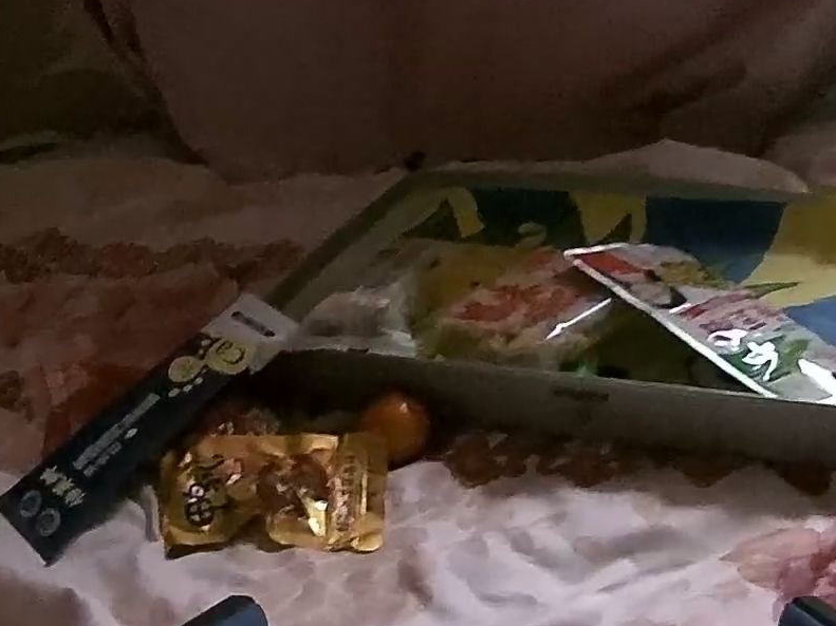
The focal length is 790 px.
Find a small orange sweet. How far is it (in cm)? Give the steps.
Position in the image: (398, 421)
Edges: (374, 400), (422, 454)
Size in the image = sqrt((422 - 374)^2 + (454 - 400)^2) = 72 px
Real size: about 3.2 cm
Distance = focal length * real size / size in the image = 790 * 3.2 / 72 = 35.1 cm
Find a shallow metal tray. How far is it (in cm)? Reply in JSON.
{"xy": [619, 413], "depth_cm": 33.8}
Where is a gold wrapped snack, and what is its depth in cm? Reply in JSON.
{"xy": [276, 493], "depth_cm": 31.3}
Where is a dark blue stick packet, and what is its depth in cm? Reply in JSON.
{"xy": [144, 424], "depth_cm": 32.0}
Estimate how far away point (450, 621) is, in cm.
26.6
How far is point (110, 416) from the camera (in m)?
0.321
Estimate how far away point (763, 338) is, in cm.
35.9
